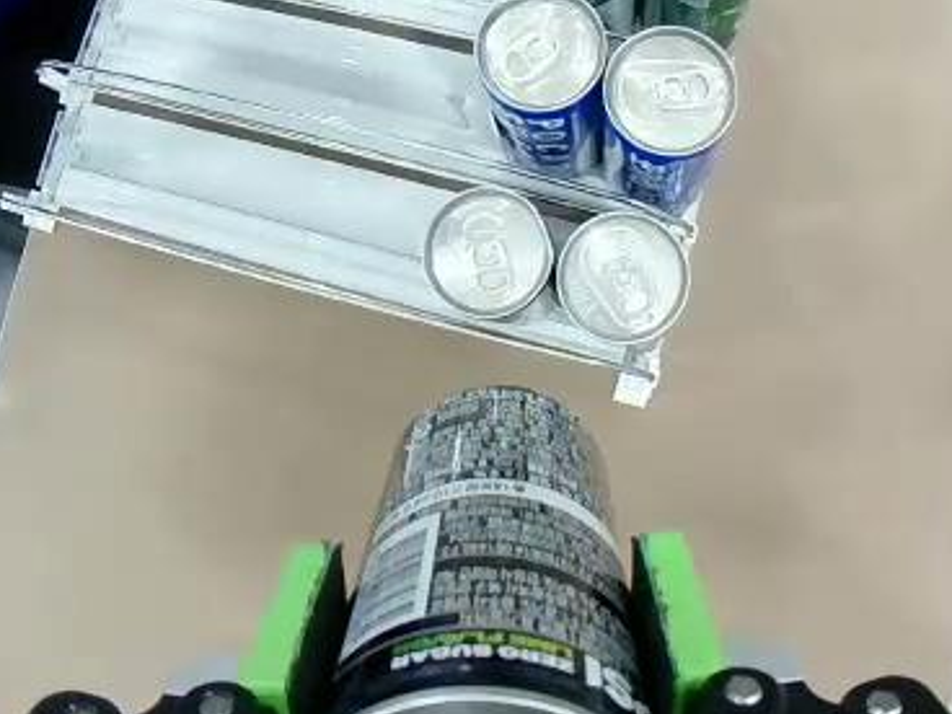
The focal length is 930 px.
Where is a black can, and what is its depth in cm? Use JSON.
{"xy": [490, 627], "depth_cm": 11.3}
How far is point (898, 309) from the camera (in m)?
0.464
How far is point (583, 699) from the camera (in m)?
0.103
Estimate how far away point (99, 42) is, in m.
0.524
